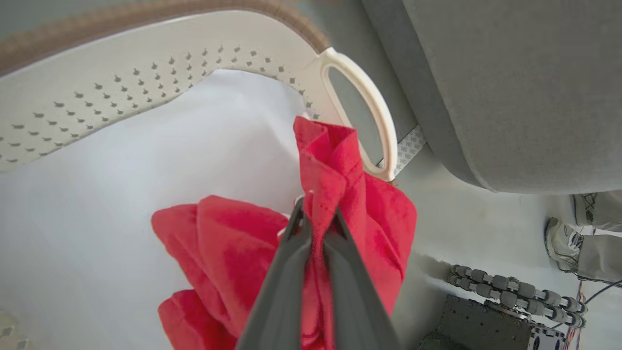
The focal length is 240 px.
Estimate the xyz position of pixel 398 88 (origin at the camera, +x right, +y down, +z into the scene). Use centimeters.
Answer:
(14.6, -16.3, 39.1)

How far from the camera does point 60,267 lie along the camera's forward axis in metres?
0.174

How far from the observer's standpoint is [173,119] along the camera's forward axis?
21.8 cm

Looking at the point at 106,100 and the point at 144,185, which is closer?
the point at 106,100

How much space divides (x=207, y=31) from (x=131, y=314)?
0.780 feet

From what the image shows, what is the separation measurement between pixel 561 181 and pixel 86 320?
20.04 inches

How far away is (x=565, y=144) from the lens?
243 mm

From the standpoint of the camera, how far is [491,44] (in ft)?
0.759

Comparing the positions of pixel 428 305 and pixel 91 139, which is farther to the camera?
pixel 428 305

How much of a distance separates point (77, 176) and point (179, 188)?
0.076 metres

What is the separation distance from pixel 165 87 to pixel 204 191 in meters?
0.098

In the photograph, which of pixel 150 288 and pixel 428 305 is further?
pixel 428 305

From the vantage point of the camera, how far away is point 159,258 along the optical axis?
20.9cm

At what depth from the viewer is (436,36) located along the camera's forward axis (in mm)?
263

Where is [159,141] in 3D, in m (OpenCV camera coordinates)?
(-0.138, -0.041, 0.212)

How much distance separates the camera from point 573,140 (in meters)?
0.236

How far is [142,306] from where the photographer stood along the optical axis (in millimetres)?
200
